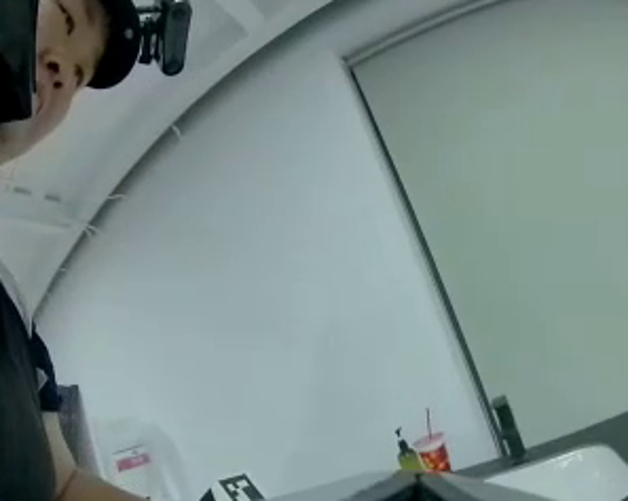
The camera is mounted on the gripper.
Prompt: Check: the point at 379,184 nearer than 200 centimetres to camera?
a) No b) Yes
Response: b

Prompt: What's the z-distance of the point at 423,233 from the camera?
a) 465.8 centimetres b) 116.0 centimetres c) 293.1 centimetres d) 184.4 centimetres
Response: b

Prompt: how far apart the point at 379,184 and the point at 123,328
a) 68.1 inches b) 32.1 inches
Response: a

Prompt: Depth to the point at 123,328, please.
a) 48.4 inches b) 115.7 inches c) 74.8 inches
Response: c

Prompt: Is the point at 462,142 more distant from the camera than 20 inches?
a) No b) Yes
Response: b

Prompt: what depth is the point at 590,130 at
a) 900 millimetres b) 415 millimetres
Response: a

